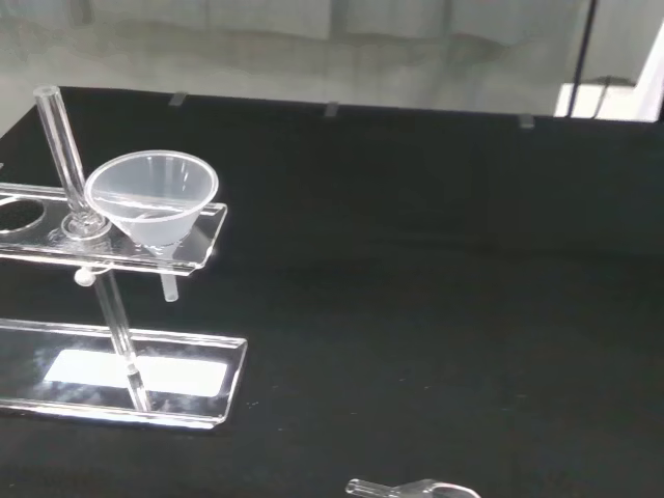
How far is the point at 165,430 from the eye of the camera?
544mm

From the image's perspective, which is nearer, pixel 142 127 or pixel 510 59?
pixel 142 127

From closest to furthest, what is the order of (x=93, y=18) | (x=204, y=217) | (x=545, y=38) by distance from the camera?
1. (x=204, y=217)
2. (x=545, y=38)
3. (x=93, y=18)

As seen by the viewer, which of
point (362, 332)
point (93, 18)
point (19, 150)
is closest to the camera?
point (362, 332)

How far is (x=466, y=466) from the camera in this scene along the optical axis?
51.9cm

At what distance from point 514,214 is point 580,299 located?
0.15m

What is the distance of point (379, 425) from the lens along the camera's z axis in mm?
548

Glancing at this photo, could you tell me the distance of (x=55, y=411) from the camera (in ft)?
1.83

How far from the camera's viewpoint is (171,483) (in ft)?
1.66

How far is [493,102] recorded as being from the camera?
1.20 meters

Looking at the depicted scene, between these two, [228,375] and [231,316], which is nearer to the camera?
[228,375]

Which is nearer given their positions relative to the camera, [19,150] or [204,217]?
[204,217]

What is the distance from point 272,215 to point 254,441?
319 millimetres

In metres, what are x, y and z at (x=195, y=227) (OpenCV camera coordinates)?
(-0.104, -0.017, 0.473)

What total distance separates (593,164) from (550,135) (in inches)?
3.49

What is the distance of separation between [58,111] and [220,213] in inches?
5.22

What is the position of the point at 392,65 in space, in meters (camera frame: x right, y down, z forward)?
(0.107, -0.342, 1.179)

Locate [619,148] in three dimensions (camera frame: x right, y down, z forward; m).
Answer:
(0.403, -0.143, 0.904)

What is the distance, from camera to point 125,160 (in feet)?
1.53

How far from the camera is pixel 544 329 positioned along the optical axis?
2.093 ft

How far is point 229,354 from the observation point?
0.61 m

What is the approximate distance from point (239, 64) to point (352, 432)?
87.3 centimetres

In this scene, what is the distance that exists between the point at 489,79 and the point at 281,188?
0.55m
